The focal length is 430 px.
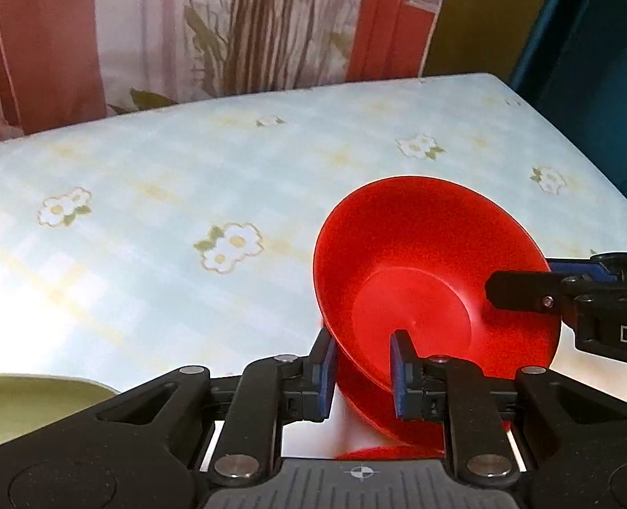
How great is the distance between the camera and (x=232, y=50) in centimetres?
42.8

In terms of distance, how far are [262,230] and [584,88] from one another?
45.1 centimetres

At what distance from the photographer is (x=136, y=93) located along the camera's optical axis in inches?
16.96

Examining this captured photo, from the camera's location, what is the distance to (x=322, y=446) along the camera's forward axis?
0.213 m

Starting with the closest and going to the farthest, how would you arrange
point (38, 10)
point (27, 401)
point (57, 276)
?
1. point (27, 401)
2. point (57, 276)
3. point (38, 10)

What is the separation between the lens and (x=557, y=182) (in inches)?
14.97

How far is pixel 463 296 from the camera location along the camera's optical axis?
0.215 meters

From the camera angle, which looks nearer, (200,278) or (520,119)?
(200,278)

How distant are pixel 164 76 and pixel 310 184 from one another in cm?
23.6

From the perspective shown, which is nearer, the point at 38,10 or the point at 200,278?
the point at 200,278

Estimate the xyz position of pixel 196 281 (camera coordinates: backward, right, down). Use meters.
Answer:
(-0.267, -0.075, 0.017)

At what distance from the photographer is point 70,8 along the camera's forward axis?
0.323 metres

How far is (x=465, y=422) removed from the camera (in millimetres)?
72

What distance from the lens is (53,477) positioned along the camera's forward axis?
0.053m

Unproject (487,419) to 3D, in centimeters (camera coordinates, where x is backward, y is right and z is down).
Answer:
(-7.2, 3.2, 3.2)

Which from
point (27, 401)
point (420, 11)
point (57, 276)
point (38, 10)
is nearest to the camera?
point (27, 401)

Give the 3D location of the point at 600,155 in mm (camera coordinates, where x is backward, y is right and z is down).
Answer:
(-424, 345, -119)

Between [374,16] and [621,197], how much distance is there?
1.152 ft

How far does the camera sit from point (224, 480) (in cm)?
6.0

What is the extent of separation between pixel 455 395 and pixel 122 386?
0.648 feet

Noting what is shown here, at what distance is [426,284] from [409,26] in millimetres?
379

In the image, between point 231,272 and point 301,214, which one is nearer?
point 231,272

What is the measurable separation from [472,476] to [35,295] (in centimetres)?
27.8
